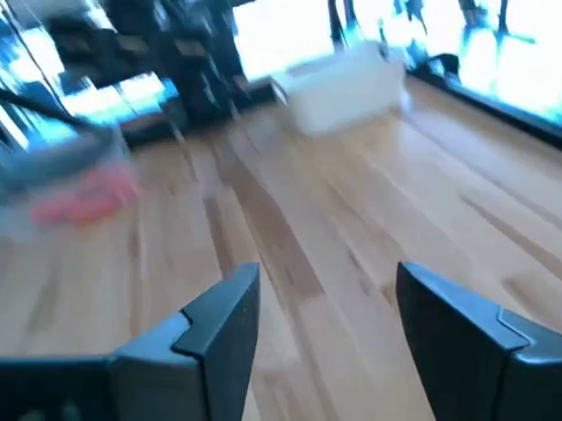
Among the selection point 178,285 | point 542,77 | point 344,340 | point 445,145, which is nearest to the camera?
point 344,340

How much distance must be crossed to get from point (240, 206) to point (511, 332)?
0.440 metres

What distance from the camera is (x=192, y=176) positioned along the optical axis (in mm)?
579

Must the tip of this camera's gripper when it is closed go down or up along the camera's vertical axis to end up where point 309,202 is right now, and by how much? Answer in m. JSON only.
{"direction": "up", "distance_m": 0.028}

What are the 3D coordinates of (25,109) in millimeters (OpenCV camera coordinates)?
(-398, -157, 602)

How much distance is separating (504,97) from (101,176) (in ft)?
1.887

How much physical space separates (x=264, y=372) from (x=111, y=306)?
19.5 cm

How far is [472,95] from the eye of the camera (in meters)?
0.549

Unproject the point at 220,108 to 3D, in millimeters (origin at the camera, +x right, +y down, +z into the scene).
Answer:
(-109, -187, 697)

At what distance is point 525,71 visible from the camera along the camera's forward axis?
90.91 inches

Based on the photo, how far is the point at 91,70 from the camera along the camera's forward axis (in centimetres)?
48.5

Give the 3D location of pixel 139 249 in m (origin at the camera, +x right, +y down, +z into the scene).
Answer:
(-0.173, 0.048, 0.473)

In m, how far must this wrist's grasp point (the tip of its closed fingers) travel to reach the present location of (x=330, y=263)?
0.280

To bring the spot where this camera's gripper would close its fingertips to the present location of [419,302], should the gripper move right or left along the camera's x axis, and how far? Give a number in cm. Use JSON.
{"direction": "right", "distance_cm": 1.8}

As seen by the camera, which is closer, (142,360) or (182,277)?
(142,360)

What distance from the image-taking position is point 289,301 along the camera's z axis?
14.16 inches

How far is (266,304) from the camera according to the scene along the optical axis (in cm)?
36.2

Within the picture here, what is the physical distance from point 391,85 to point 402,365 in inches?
16.84

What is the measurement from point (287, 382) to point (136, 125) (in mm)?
575

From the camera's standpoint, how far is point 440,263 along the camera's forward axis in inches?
13.77

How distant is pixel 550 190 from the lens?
386mm

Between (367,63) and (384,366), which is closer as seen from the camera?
(384,366)

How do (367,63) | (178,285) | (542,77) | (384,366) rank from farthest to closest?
(542,77), (367,63), (178,285), (384,366)

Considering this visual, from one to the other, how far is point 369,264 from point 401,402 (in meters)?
0.134

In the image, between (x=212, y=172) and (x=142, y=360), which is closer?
(x=142, y=360)

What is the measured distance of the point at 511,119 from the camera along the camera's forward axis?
0.486m

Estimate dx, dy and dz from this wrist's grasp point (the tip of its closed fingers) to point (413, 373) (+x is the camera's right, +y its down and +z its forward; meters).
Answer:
(0.085, 0.104, 0.171)
